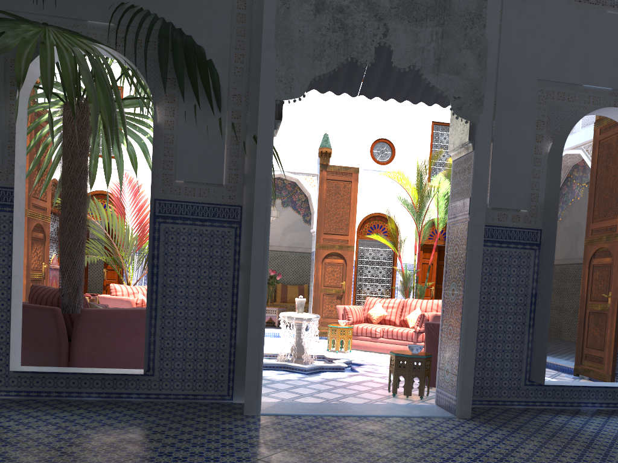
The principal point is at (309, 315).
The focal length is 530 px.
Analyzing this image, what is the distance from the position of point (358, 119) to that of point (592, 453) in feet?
20.8

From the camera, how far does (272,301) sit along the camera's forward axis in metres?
8.56

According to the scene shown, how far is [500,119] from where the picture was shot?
3140mm

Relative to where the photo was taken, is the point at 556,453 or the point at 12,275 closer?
the point at 556,453

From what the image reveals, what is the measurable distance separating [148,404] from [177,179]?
1.22 metres

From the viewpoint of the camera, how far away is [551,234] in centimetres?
313

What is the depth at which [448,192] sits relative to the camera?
692 cm

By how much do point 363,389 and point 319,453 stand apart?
1943 mm

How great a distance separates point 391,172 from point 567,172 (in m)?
2.13

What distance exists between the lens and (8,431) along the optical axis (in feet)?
7.28

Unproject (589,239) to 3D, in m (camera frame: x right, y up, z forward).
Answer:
(2.74, 0.74, 5.16)

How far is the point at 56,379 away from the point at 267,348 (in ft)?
11.8

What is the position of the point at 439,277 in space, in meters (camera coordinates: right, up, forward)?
(2.01, 0.58, 8.15)

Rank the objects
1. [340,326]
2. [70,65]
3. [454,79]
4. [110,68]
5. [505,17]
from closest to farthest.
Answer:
1. [70,65]
2. [110,68]
3. [454,79]
4. [505,17]
5. [340,326]

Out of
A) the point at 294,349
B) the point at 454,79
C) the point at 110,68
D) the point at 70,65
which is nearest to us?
the point at 70,65

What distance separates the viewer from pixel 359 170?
7.72 meters

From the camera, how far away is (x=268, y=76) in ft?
8.65

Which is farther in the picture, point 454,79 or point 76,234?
point 76,234

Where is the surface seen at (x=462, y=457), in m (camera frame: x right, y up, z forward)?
(0.64, -0.60, 2.22)

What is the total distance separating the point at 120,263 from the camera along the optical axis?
6.30 metres

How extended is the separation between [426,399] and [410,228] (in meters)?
4.55

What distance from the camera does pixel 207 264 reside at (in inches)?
115

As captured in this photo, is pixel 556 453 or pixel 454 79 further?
pixel 454 79
